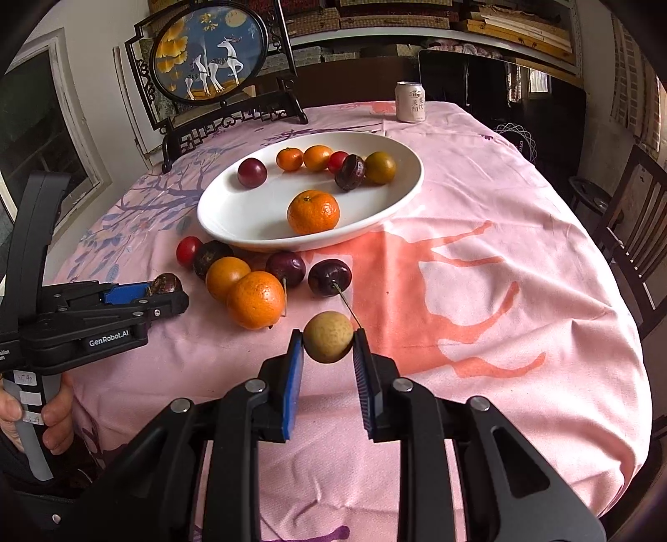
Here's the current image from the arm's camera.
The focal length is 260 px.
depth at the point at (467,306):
16cm.
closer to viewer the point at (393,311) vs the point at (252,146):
The point at (393,311).
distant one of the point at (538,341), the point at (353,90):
The point at (353,90).
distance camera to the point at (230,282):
18cm.
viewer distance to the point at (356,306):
18cm.
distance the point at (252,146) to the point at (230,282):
38cm.
